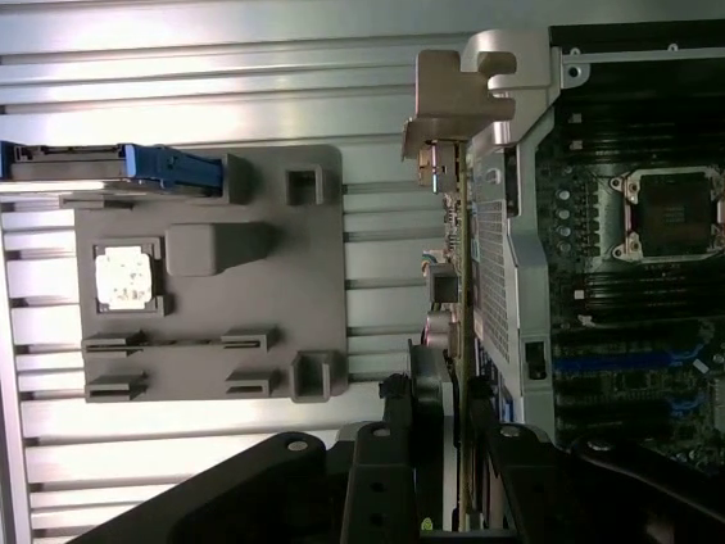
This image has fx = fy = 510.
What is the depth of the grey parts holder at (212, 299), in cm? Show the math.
Real span ≈ 21.3 cm
Edge pixels: (80, 280), (343, 272)
Apparent span = √((343 - 80)² + (280 - 272)²) = 263 px
Depth = focal length · real span / apparent span = 510 · 21.3 / 263 = 41.3 cm
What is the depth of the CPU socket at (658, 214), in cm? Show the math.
Real span ≈ 8.0 cm
Edge pixels: (624, 216), (722, 213)
Apparent span = √((722 - 624)² + (216 - 213)²) = 98 px
Depth = focal length · real span / apparent span = 510 · 8.0 / 98 = 41.6 cm
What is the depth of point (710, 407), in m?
0.415
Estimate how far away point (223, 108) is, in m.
0.412
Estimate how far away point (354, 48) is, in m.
0.411
